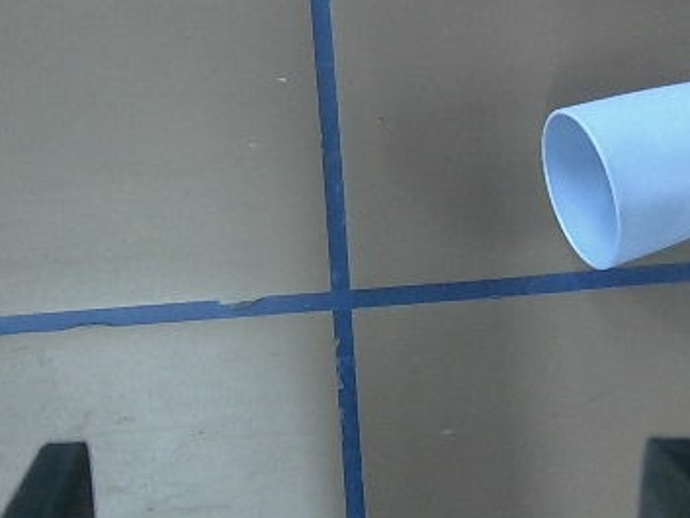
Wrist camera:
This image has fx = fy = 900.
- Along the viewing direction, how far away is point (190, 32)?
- Approx. 0.461 m.
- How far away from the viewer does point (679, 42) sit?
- Approx. 0.476 m.
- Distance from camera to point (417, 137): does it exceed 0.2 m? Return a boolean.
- True
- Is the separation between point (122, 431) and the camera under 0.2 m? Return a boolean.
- False
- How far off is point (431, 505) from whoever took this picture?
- Approx. 0.474 m.
